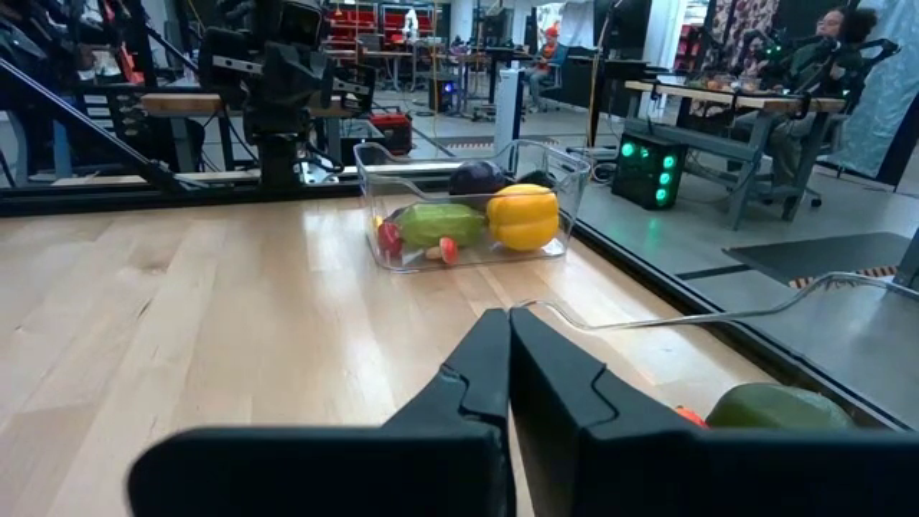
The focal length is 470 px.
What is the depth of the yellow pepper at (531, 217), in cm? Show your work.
True span: about 8.6 cm
Edge pixels: (488, 217), (557, 217)
Span in pixels = 557 - 488 = 69 px
Distance from the camera = focal length * true span / span in pixels = 470 * 8.6 / 69 = 58.6 cm
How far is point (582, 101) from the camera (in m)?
4.698
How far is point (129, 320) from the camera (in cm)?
39.7
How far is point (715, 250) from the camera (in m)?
3.085
